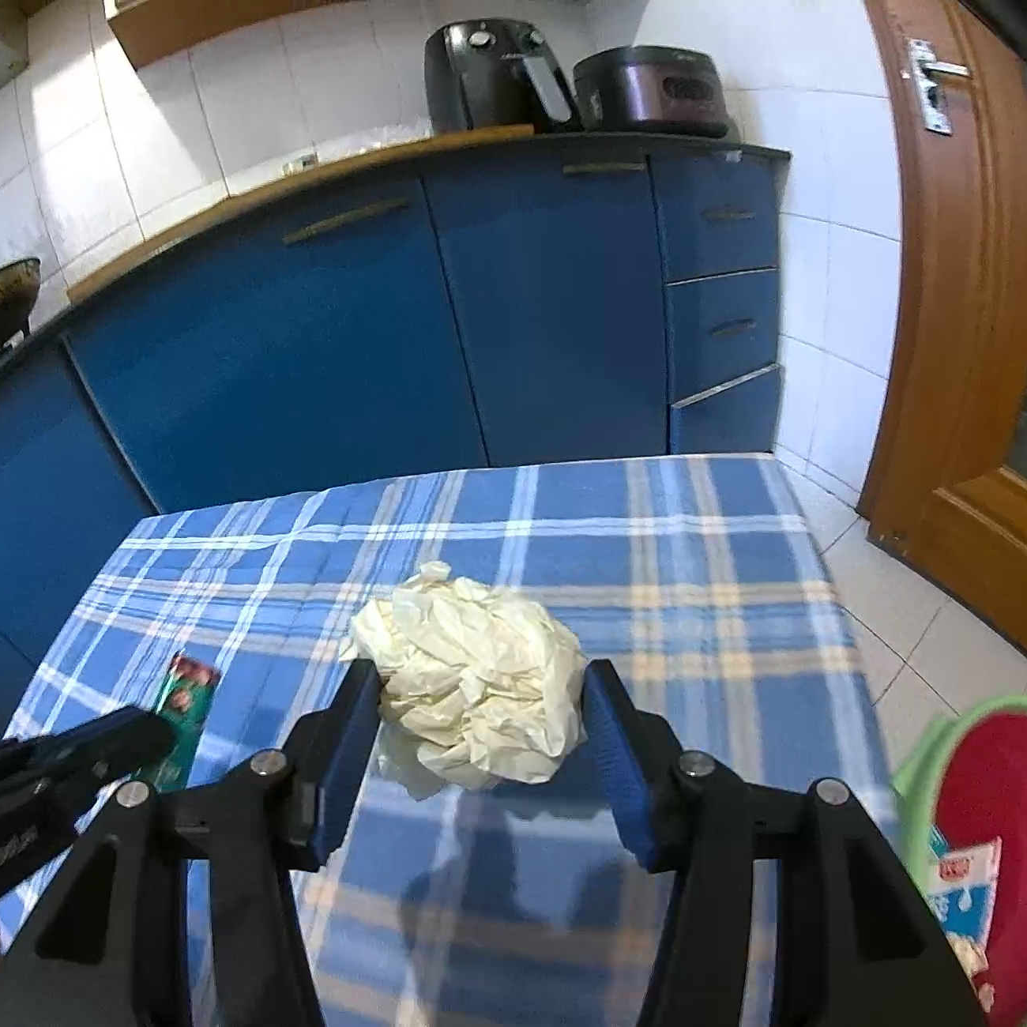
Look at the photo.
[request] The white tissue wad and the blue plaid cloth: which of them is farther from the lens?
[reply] The farther one is the blue plaid cloth.
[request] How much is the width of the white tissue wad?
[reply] The white tissue wad: about 4.8 centimeters.
